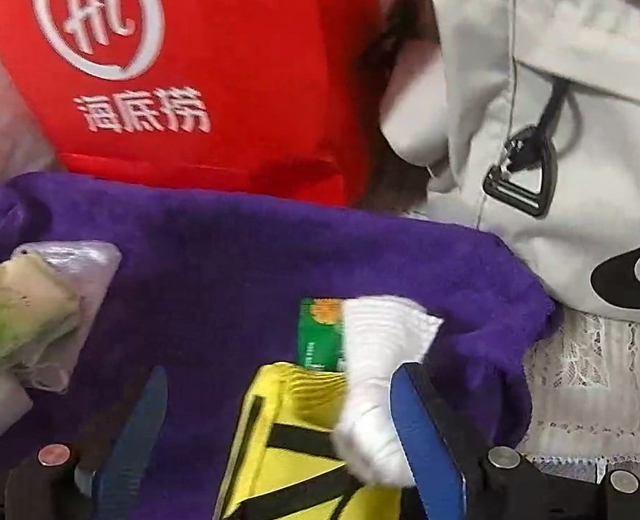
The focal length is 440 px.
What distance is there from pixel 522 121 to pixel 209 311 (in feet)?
0.61

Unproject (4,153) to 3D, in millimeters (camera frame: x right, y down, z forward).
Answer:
(-247, -85, 274)

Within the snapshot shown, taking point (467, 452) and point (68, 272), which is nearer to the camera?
point (467, 452)

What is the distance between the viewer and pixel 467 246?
0.666 ft

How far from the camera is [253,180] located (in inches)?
9.48

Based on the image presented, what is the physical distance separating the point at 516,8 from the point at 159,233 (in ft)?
0.77

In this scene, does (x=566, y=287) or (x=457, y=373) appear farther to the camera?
(x=566, y=287)

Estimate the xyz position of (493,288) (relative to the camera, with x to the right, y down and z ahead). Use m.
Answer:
(0.078, 0.013, 0.187)

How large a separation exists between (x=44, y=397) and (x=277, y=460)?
0.490 feet

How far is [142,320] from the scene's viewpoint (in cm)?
23.7

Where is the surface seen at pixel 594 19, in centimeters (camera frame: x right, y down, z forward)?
(11.0, -9.3, 12.9)

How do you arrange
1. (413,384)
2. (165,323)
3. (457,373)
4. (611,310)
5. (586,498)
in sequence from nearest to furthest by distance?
(586,498) < (413,384) < (457,373) < (611,310) < (165,323)

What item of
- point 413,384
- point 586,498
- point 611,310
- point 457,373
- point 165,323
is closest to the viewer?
point 586,498

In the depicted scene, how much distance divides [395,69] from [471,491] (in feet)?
0.71

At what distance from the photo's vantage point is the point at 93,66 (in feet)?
0.66

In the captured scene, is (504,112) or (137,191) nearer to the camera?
(504,112)

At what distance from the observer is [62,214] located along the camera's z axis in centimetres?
27.8

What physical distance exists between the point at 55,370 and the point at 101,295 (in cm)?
5.6

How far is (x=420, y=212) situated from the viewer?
10.82 inches

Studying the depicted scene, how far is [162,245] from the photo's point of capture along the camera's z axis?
264 mm

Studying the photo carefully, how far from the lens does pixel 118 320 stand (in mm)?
239

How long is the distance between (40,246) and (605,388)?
1.169 feet

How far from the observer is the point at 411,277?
213 millimetres
